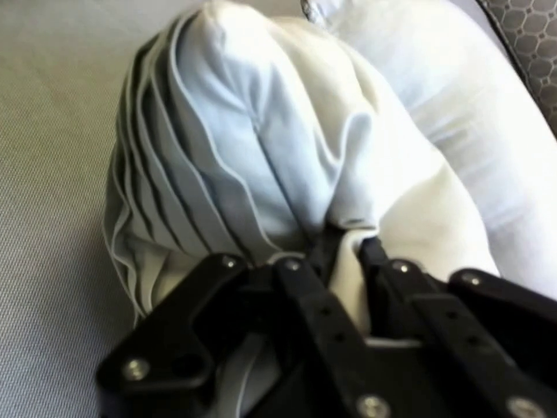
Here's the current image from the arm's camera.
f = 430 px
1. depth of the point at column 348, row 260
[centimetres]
Approximately 13.4 centimetres.
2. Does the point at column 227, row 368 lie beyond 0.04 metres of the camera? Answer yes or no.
Yes
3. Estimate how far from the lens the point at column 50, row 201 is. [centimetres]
Roughly 24.9 centimetres from the viewpoint.
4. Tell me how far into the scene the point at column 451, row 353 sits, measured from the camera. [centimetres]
It's about 8.6 centimetres away.
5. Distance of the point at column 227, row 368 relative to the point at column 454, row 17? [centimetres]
Around 42.7 centimetres.
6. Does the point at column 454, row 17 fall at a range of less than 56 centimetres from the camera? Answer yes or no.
Yes
